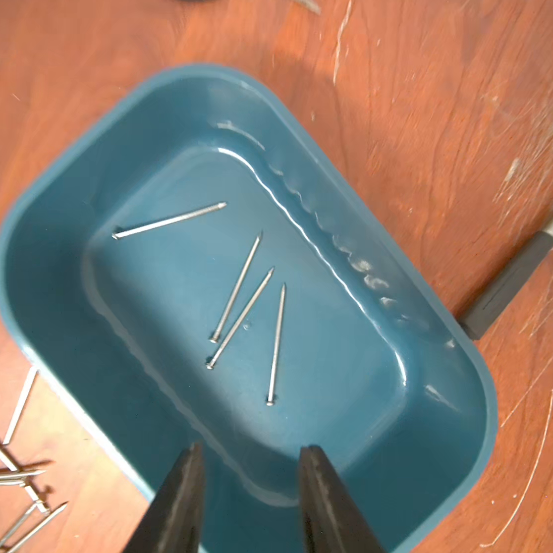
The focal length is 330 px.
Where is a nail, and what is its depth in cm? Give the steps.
Location: (215, 336)
Edge pixels: (212, 342), (262, 236)
Span in the image = √((262 − 212)² + (342 − 236)²) = 117 px
Actual span ≈ 7.2 cm
Depth = focal length × actual span ÷ span in the image = 330 × 7.2 ÷ 117 = 20.3 cm
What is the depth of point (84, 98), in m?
0.214
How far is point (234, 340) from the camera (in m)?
0.220
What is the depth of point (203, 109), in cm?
18.8
